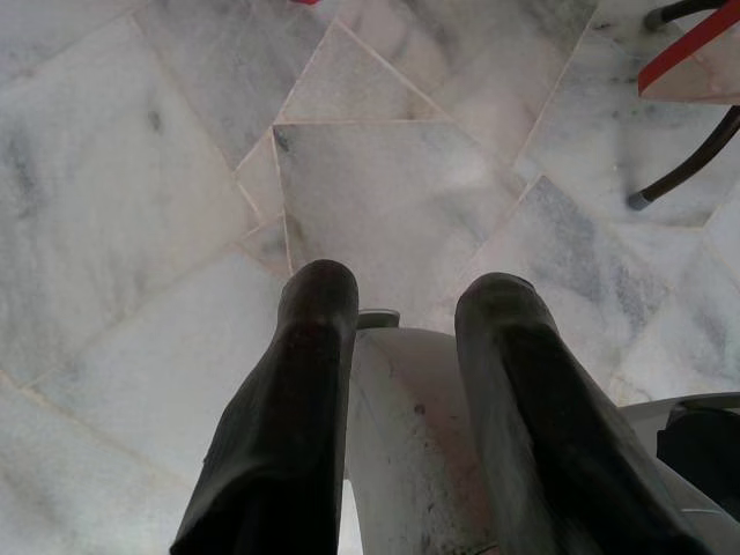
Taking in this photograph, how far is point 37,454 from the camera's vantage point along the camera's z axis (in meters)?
0.58

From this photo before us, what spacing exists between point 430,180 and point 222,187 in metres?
0.28

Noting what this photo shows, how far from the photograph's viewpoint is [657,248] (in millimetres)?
713

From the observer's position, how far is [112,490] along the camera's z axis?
1.950 feet

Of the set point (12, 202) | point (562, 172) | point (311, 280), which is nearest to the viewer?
point (311, 280)

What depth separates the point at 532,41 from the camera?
0.69 metres

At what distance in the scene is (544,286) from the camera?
68.3 centimetres

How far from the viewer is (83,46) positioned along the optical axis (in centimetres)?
60.4

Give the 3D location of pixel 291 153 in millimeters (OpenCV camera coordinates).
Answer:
(-111, -165, 634)

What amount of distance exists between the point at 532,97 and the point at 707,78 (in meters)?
0.33

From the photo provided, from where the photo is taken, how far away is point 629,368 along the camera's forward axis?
702 mm

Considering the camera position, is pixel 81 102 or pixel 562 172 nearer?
pixel 81 102

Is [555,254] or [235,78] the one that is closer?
[235,78]

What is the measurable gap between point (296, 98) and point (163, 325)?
349mm

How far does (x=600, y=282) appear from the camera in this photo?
69.7 cm

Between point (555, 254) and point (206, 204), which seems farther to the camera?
point (555, 254)

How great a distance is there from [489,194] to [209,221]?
38.8cm

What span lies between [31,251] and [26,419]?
0.21 m

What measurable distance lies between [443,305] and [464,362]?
57.4cm

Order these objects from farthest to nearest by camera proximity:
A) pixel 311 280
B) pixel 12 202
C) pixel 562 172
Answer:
pixel 562 172 > pixel 12 202 > pixel 311 280

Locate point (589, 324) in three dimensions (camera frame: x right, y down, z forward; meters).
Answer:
(0.317, 0.072, 0.693)

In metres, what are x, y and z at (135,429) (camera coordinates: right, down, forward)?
(-0.306, 0.198, 0.600)

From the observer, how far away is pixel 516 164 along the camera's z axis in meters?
0.68
